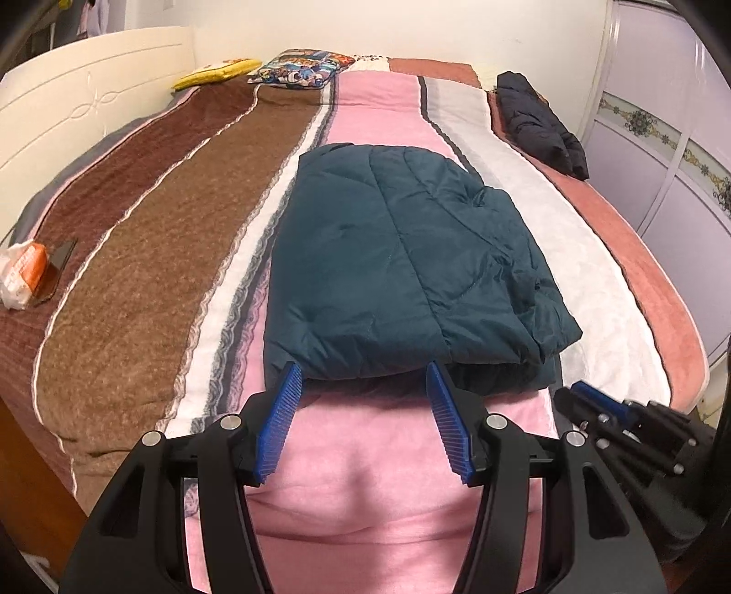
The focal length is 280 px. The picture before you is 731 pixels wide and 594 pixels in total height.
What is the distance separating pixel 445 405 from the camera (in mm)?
89

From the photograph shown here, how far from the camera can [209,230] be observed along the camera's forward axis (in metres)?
0.362

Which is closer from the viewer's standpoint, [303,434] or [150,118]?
[303,434]

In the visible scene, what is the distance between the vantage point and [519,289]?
0.193 metres

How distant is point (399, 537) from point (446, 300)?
0.214 m

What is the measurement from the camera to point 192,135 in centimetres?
65.3

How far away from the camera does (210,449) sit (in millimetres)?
60

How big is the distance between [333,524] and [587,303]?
0.462 meters

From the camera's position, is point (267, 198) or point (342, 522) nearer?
point (342, 522)

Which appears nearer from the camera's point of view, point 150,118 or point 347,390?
point 347,390

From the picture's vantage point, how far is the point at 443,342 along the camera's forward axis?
175 mm

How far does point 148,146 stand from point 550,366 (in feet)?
3.428

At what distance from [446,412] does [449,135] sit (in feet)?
3.124

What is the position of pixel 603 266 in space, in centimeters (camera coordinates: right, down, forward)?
(49.3, -6.7, 42.0)

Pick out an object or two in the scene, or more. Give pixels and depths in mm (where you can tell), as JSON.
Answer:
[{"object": "dark teal padded jacket", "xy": [402, 265], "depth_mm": 199}, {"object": "bed blanket", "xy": [366, 480], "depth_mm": 204}, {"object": "cream bed board", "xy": [92, 92]}, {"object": "black jacket", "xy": [539, 124], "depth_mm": 813}]

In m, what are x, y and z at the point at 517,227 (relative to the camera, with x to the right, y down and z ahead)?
(0.191, -0.088, 0.303)

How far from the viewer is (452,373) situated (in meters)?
0.230

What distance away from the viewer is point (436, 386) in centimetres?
10.1
